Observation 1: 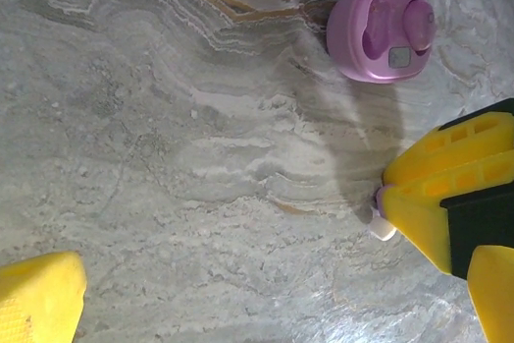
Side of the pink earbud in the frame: right.
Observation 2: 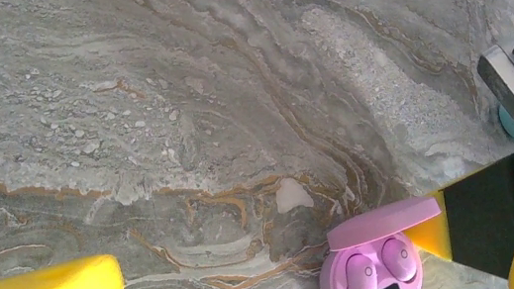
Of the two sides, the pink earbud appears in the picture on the right.
